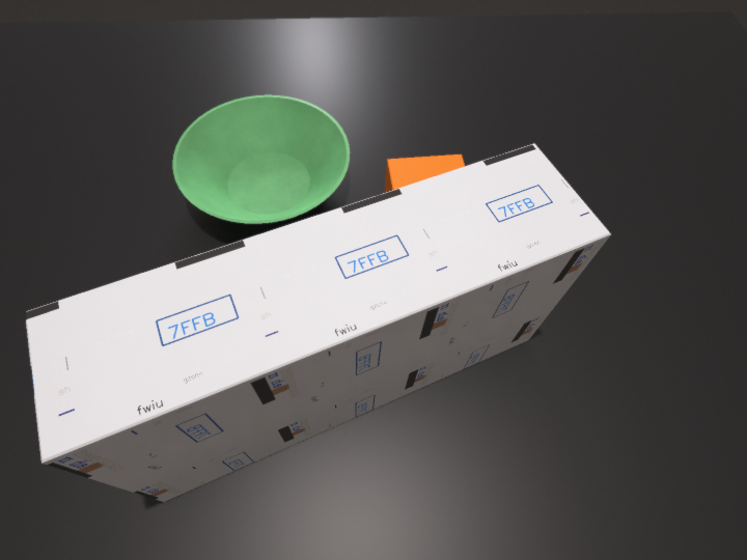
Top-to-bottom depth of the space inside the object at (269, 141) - 0.033 metres
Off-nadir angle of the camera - 30°
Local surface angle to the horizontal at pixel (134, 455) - 90°
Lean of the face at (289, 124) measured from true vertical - 44°
